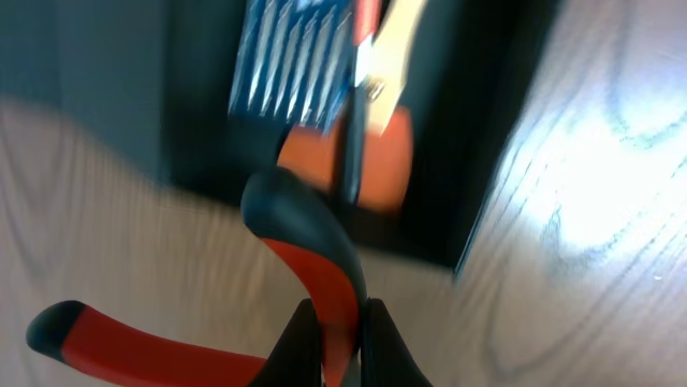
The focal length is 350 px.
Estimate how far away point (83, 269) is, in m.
0.352
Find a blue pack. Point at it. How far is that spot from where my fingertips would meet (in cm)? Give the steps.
Where the fingertips would meet: at (342, 317), depth ≈ 9.5 cm
Blue pack: at (292, 75), depth ≈ 23.7 cm
Forward = object depth - fingertip depth = 23.7 - 9.5 = 14.2 cm
Right of the fingertips ≈ -3.6 cm
Down from the fingertips ≈ -11.4 cm
Distance = sqrt(forward^2 + right^2 + down^2) = sqrt(14.2^2 + (-3.6)^2 + (-11.4)^2) = 18.6 cm
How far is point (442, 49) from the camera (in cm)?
23.0
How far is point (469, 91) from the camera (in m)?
0.235
